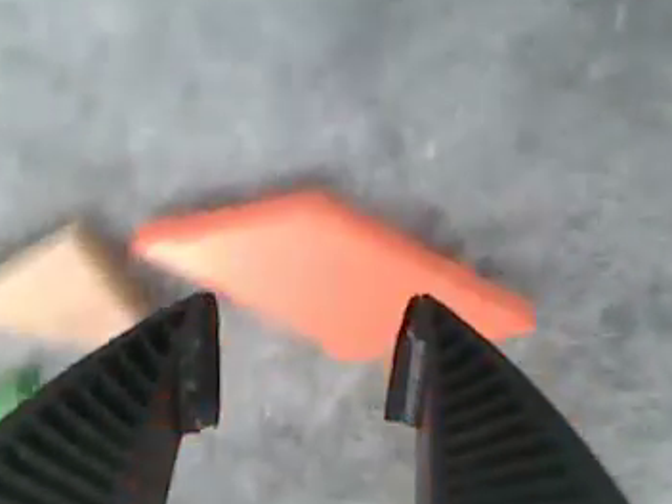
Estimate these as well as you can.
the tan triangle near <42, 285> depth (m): 0.161
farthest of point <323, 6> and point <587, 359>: point <587, 359>
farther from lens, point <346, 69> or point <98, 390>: point <346, 69>
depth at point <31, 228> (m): 0.163
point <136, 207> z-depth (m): 0.160
